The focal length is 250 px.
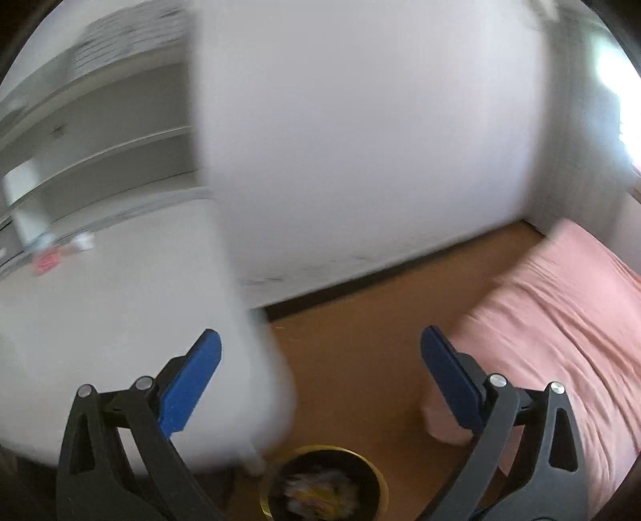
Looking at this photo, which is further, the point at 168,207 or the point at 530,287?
the point at 530,287

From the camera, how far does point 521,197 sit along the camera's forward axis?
1.753 metres

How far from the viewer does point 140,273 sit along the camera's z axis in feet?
0.718

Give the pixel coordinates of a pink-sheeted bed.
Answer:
(561, 320)

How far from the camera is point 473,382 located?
0.064 m

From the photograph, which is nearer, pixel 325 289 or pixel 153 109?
pixel 153 109

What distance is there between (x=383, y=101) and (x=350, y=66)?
18.0 centimetres

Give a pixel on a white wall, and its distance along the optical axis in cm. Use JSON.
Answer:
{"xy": [359, 140], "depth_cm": 74.3}

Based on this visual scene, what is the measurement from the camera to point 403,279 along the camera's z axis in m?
1.236

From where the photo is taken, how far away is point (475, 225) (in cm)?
152.0

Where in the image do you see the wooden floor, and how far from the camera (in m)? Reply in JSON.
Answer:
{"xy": [352, 341], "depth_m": 0.944}

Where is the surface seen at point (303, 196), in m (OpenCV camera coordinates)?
(-0.055, -0.222, 0.779)

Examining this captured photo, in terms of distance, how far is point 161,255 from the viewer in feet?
0.806

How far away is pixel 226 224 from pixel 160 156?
0.991 ft

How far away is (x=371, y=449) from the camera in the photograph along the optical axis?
0.604 meters

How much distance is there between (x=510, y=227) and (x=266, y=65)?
244.7cm

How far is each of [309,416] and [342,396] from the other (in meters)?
0.136

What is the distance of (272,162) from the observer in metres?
0.659

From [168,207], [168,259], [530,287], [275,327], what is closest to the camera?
[168,259]

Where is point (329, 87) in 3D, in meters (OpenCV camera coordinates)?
(0.029, -0.519, 0.585)
